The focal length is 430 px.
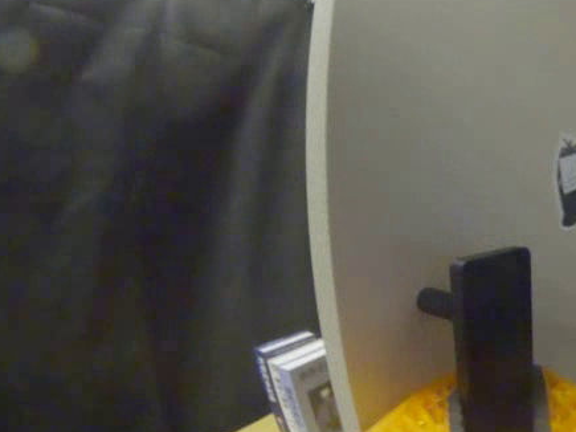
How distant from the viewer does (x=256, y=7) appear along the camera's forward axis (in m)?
1.068

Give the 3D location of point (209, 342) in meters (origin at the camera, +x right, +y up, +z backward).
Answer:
(-0.215, -0.332, -1.010)

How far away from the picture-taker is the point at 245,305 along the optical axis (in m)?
1.086

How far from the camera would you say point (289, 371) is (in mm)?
738

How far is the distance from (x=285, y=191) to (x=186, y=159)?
1.024ft

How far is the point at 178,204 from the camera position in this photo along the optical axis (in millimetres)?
976

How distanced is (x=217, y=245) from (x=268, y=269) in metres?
0.167

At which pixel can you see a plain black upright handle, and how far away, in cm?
(491, 367), 10.9 cm

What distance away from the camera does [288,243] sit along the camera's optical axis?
1.181 meters

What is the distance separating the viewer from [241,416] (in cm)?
102.4

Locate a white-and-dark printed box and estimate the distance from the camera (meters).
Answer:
[301, 390], 0.761 meters

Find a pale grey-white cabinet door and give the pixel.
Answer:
(495, 102)

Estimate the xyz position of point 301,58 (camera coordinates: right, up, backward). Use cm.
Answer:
(0.4, 50.4, -119.5)

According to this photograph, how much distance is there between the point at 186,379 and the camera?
949 mm

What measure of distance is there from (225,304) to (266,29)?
0.798m

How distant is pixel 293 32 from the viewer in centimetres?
116.9

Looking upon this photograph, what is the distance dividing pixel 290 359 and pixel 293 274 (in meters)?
0.434
